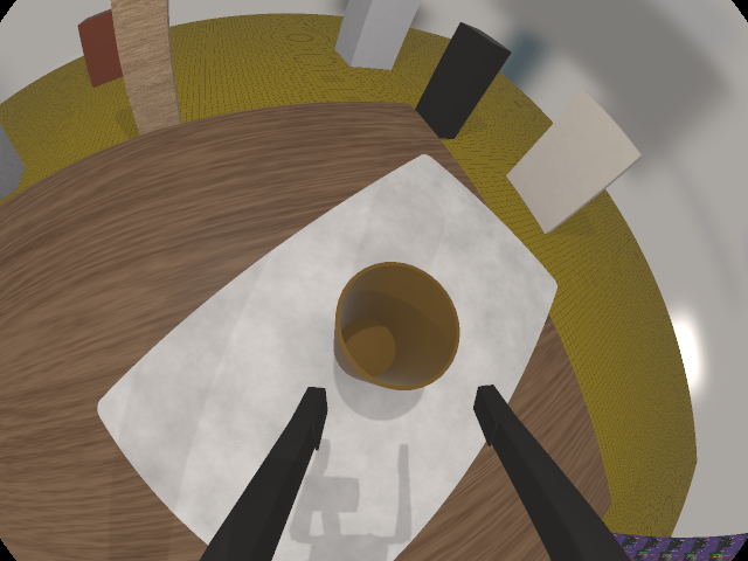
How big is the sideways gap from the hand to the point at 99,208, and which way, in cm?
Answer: Just about 36.2 cm left.
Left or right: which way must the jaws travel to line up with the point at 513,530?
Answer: Looks like right.
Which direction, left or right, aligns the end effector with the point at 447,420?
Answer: From what I can see, right.
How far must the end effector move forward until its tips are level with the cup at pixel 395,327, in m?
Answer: I'd say 0.157 m.
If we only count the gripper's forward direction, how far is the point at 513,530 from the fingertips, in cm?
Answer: About 4.2 cm.
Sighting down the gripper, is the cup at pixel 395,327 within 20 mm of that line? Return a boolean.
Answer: false
